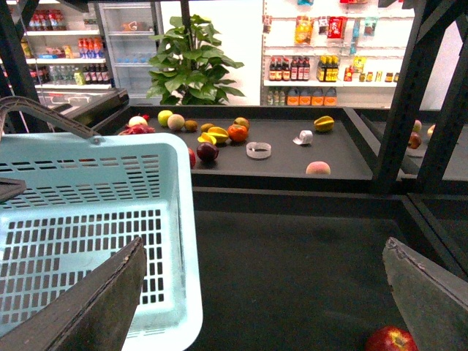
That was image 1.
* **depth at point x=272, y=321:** 21.6 inches
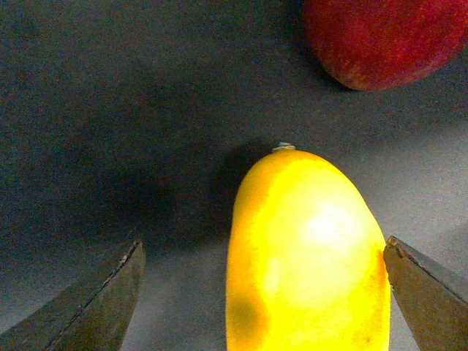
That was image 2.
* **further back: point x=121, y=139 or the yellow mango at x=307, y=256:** point x=121, y=139
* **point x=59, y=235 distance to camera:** 5.7 inches
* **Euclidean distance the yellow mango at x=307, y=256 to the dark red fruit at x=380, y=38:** 3.3 inches
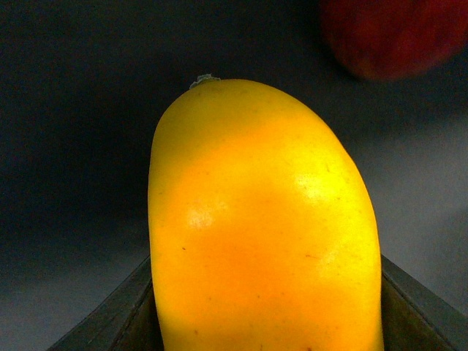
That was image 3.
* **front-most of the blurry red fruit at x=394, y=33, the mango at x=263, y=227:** the mango
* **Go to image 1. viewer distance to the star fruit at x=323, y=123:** 52.2 inches
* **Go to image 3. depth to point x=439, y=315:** 2.5 inches
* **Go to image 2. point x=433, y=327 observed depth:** 3.1 inches
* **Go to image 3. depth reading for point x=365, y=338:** 2.6 inches
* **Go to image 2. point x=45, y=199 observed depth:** 5.8 inches
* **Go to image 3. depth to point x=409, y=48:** 4.7 inches
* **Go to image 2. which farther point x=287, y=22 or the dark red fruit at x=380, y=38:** point x=287, y=22
